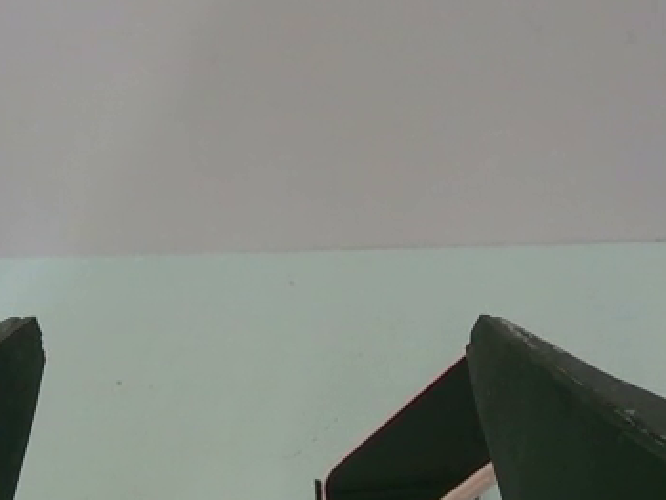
Input: Where along the depth axis is the spot at pixel column 329, row 275, counting from the camera (centimeters)? No need to be exact.
Output: Roughly 78cm
Input: When you look at this picture and think about how far things are from the camera, which would you say is nearer, the spot at pixel column 329, row 41 or the spot at pixel column 292, row 239?
Output: The spot at pixel column 329, row 41
Input: The spot at pixel column 10, row 193 — depth (centimeters)? No need to be exact.
Output: Roughly 86cm
Input: How far is the spot at pixel column 273, row 266 to the spot at pixel column 292, row 239 (centimeters)? No need to be exact.
Output: Roughly 5cm
Input: What's the z-distance of the spot at pixel column 336, row 187 from the camera (centimeters)? No need to be exact.
Output: Roughly 80cm
Input: How much distance separates the camera from the spot at pixel column 306, row 8 (centimeters)? No need to be exact.
Output: Roughly 70cm
